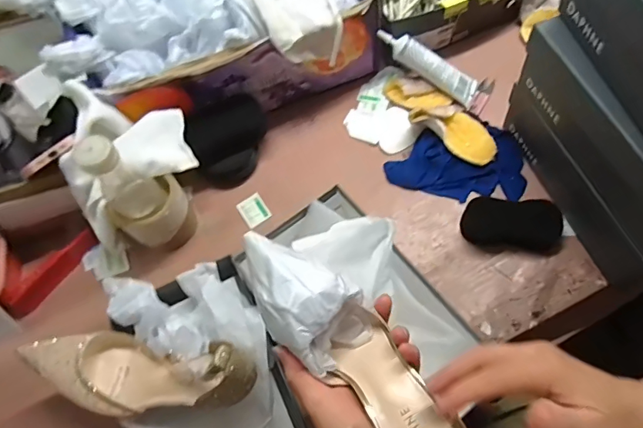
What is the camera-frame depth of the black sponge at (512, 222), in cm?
62.0
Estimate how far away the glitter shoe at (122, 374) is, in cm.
49.3
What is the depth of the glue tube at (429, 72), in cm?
71.2
